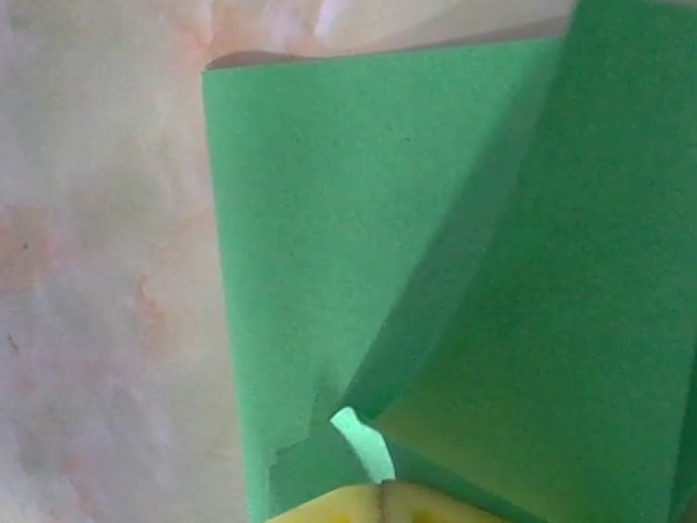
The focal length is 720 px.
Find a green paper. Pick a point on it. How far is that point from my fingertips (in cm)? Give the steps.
Where the fingertips would meet: pixel (382, 517), depth ≈ 9.3 cm
Green paper: pixel (545, 395), depth ≈ 7.1 cm
Forward = object depth - fingertip depth = 7.1 - 9.3 = -2.2 cm
Right of the fingertips ≈ 1.6 cm
Down from the fingertips ≈ -2.1 cm
Distance = √(forward² + right² + down²) = √((-2.2)² + 1.6² + (-2.1)²) = 3.4 cm
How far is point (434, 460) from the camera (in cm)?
8.4
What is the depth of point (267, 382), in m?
0.105
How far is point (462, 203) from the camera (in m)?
0.075
